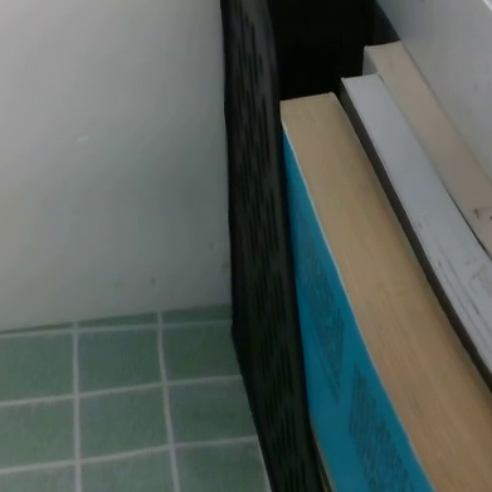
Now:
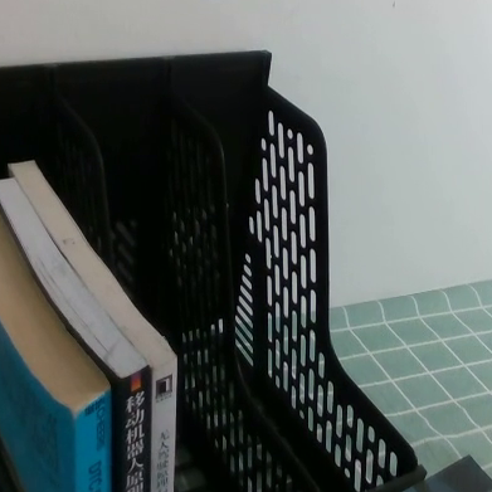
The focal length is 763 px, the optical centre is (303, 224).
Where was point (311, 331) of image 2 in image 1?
out of view
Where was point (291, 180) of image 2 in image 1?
out of view
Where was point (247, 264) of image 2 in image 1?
out of view
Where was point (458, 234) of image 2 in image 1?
out of view
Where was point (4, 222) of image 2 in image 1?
[366, 155]
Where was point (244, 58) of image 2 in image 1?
out of view
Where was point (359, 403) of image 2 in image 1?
out of view
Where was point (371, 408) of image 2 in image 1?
out of view
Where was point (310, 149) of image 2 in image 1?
out of view
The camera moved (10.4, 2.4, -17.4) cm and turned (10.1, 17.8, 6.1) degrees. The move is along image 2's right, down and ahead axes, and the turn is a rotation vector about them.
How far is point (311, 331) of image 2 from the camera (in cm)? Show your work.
Same point in image 1: out of view, so can't triangulate
Depth ~ 61.2 cm
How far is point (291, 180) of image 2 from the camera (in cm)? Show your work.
Same point in image 1: out of view, so can't triangulate
Depth ~ 59.3 cm
